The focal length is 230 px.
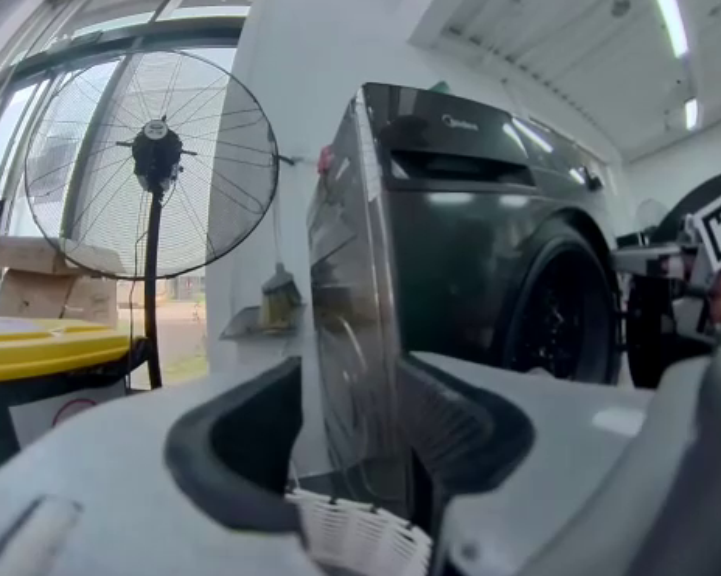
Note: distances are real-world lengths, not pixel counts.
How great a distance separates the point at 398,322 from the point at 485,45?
275.7 centimetres

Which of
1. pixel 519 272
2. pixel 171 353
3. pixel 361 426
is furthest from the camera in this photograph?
pixel 171 353

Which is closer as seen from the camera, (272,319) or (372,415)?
(372,415)

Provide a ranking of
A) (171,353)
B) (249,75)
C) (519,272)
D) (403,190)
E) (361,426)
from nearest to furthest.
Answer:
(403,190) < (519,272) < (361,426) < (249,75) < (171,353)

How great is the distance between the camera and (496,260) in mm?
214

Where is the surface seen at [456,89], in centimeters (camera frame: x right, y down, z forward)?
(74.7, -142.1, 128.3)

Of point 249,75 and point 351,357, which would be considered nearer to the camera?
point 351,357

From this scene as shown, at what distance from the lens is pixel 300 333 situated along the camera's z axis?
672 mm

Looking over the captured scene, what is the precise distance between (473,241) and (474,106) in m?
0.179

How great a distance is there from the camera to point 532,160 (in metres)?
0.238

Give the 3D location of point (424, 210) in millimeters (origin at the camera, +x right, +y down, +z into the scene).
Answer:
(56, -65, 190)

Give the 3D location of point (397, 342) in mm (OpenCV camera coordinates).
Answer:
(29, 44, 190)

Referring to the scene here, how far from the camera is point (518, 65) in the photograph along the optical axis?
1.512 m

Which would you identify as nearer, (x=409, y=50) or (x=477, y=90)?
(x=409, y=50)

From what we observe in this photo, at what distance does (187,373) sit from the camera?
103.4 centimetres

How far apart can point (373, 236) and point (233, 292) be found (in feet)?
2.499

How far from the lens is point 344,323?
1.097 ft

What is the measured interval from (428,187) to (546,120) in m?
3.117

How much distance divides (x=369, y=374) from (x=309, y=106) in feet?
3.925

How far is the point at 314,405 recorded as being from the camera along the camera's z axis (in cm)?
69.4

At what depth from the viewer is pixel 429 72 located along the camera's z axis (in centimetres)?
120.1

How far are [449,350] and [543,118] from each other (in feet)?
10.253

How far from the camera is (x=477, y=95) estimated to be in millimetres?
1372
